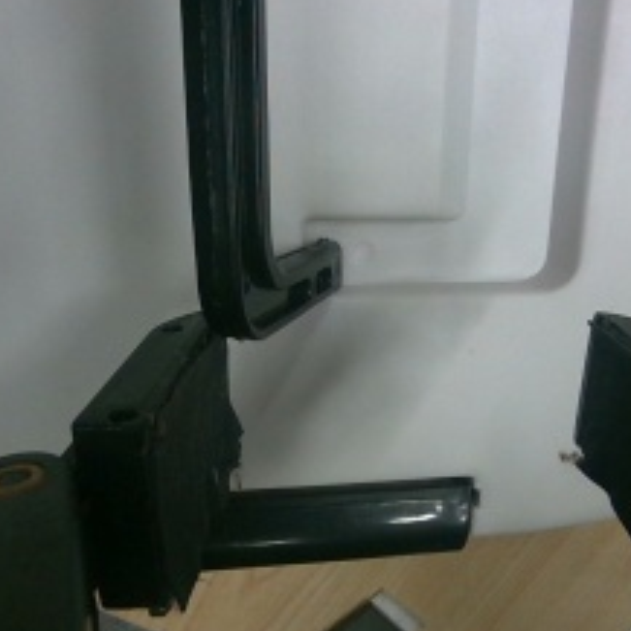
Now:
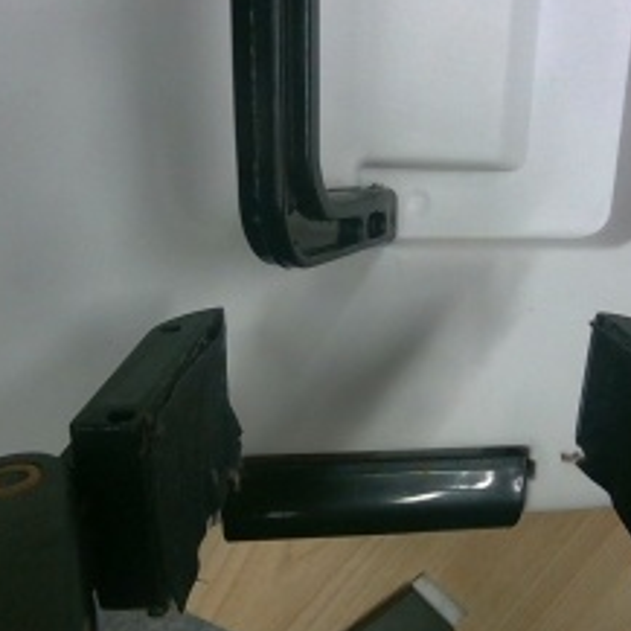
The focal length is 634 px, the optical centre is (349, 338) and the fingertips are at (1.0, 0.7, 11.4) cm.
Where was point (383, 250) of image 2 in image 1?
[331, 300]
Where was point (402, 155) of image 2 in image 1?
[345, 212]
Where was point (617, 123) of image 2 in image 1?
[551, 173]
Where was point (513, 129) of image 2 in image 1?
[451, 181]
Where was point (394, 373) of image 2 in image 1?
[346, 411]
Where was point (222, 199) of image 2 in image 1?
[180, 261]
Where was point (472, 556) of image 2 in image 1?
[426, 575]
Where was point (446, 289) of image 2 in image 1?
[393, 333]
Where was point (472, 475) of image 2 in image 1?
[421, 504]
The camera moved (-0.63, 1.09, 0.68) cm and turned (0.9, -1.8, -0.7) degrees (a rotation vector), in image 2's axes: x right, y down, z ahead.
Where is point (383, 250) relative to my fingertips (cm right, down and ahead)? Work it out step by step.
Same point in image 1: (331, 300)
Lens distortion: small
With the camera's turn undone = (331, 300) rotated by (-0.9, 1.8, 0.7) degrees = (351, 310)
Disparity in y = 310 − 250 = 60 px
Pixels from centre = 310 − 338 = -28 px
Depth = (focal length × move down − pixels from centre × move ahead) / disparity = (634 × 1.09 − (-28) × 0.68) / 60 = (691.06 − (-19.04)) / 60 = 710.1 / 60 = 11.8 cm
Right of the camera = (x − centre x) × depth / focal length = (383 − 349) × 11.8 / 634 = 0.6 cm
Down from the camera = (y − centre y) × depth / focal length = (250 − 338) × 11.8 / 634 = -1.6 cm
From the fingertips = (right, down, depth) − fingertips = (0.6, -1.6, 11.8) − (1.0, 0.7, 11.4) = (-0.4, -2.3, 0.4) cm
Between the fingers? no
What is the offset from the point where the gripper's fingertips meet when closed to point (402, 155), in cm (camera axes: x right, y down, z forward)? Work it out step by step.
Same point in image 1: (345, 212)
Lens distortion: small
With the camera's turn undone = (345, 212) rotated by (-0.9, 1.8, 0.7) degrees = (366, 222)
Disparity in y = 222 − 155 = 67 px
Pixels from centre = 222 − 338 = -116 px
Depth = (focal length × move down − pixels from centre × move ahead) / disparity = (634 × 1.09 − (-116) × 0.68) / 67 = (691.06 − (-78.88)) / 67 = 769.94 / 67 = 11.5 cm
Right of the camera = (x − centre x) × depth / focal length = (402 − 349) × 11.5 / 634 = 1.0 cm
Down from the camera = (y − centre y) × depth / focal length = (155 − 338) × 11.5 / 634 = -3.3 cm
From the fingertips = (right, down, depth) − fingertips = (1.0, -3.3, 11.5) − (1.0, 0.7, 11.4) = (0.0, -4.0, 0.1) cm
Between the fingers? no
